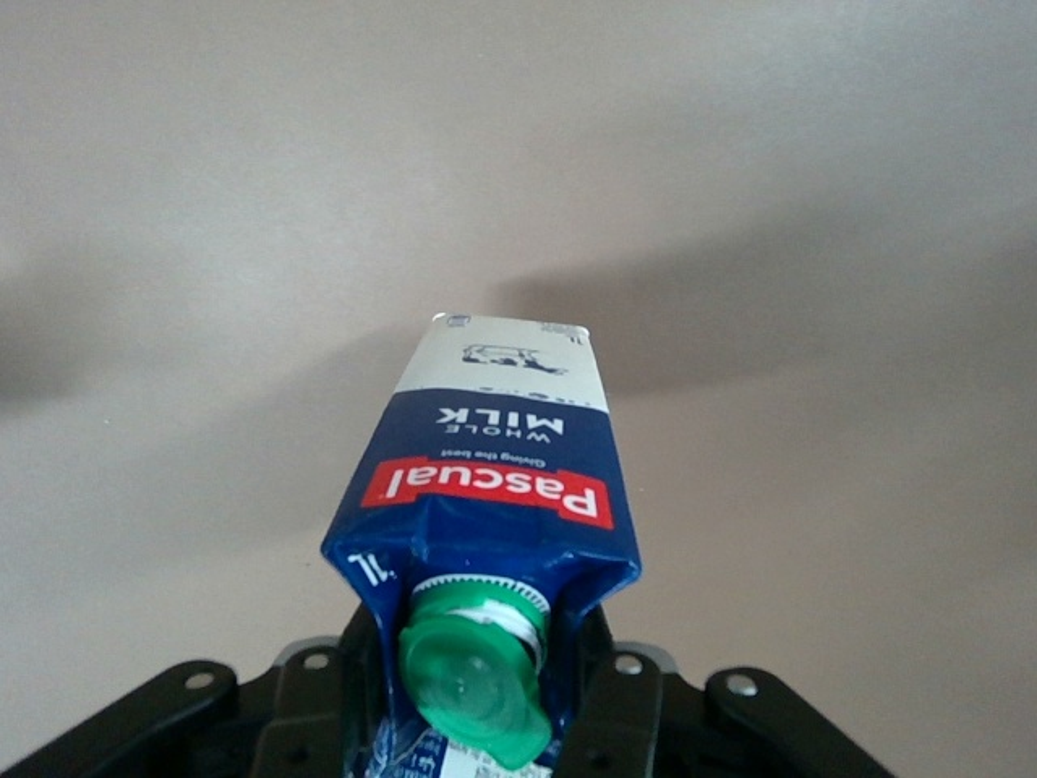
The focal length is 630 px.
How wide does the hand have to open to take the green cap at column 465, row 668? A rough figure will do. 3 centimetres.
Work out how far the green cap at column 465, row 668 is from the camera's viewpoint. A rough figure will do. 12 centimetres.
